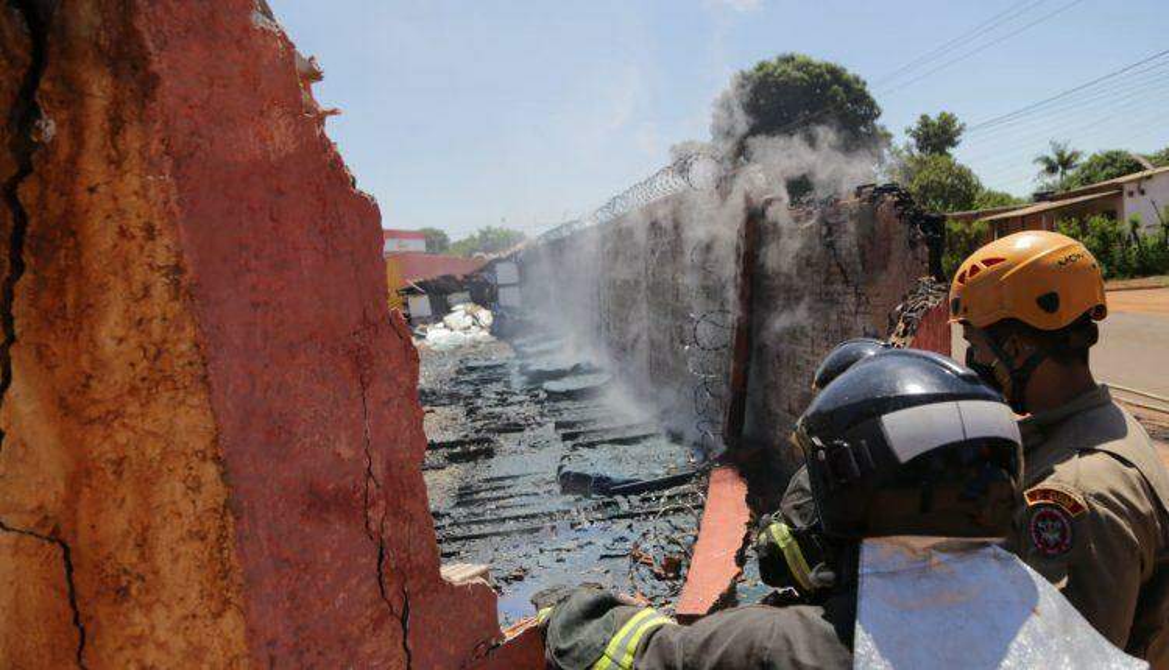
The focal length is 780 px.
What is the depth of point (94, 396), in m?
1.021
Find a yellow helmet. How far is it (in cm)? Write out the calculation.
Pixel: (1027, 282)
Edge pixels: (950, 289), (1102, 276)
Size in the image = sqrt((1102 - 950)^2 + (289 - 276)^2) = 153 px
Actual size: about 26.1 cm
Depth = focal length * actual size / size in the image = 780 * 26.1 / 153 = 133.1 cm
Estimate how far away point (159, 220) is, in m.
1.018
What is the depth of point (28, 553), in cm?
101.2
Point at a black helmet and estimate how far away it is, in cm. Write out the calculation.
Pixel: (911, 451)
Edge pixels: (797, 429), (1020, 471)
Size in the image = sqrt((1020 - 797)^2 + (471 - 429)^2) = 227 px
Actual size: about 30.0 cm
Depth = focal length * actual size / size in the image = 780 * 30.0 / 227 = 103.1 cm
